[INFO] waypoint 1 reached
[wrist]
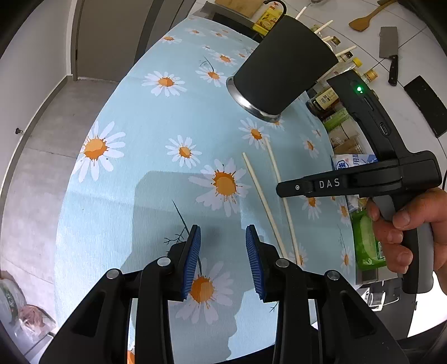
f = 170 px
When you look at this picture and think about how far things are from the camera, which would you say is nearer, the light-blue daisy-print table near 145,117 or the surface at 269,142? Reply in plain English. That would be the light-blue daisy-print table near 145,117.
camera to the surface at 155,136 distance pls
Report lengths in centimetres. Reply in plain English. Close to 16 centimetres.
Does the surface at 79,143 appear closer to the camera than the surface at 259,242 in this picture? nope
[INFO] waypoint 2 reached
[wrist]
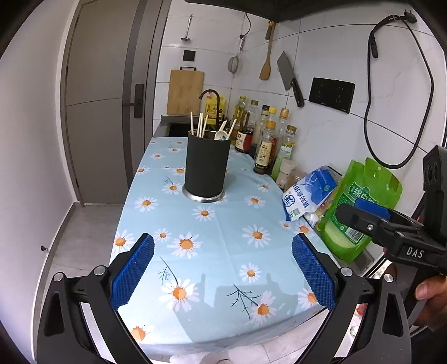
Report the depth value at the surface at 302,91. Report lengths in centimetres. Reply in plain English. The depth is 50 centimetres.
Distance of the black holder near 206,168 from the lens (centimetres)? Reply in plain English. Maybe 40 centimetres.
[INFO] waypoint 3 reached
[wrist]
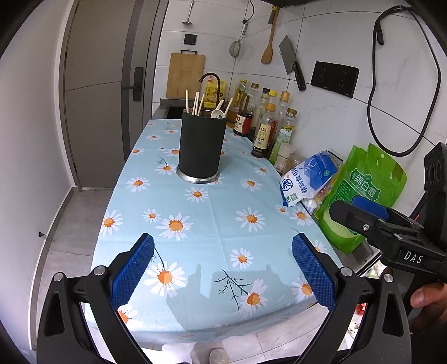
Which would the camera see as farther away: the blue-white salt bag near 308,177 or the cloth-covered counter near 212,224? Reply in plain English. The blue-white salt bag is further away.
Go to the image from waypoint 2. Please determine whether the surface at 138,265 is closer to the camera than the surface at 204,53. yep
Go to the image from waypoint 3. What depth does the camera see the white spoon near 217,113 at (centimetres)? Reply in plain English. Close to 40 centimetres.
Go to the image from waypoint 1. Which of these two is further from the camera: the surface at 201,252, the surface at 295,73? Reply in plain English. That's the surface at 295,73.
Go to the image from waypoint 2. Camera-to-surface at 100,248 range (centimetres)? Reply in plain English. I'd say 109 centimetres.
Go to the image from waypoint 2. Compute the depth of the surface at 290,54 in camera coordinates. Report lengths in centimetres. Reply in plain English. 52 centimetres.
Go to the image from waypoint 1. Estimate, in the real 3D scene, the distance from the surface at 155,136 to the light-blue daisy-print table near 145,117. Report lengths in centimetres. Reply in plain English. Best guess: 3 centimetres.
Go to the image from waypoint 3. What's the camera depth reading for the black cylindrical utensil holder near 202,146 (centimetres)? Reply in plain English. 37 centimetres.
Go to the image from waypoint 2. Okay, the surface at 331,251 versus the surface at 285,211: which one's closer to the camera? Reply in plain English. The surface at 331,251 is in front.
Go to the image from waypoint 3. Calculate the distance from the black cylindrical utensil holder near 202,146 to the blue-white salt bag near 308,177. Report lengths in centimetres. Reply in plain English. It's about 28 centimetres.
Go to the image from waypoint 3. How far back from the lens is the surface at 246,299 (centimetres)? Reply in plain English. 21 centimetres.
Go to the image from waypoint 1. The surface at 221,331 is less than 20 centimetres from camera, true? yep
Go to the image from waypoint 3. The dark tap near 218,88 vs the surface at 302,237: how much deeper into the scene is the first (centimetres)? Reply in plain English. Looks like 96 centimetres.
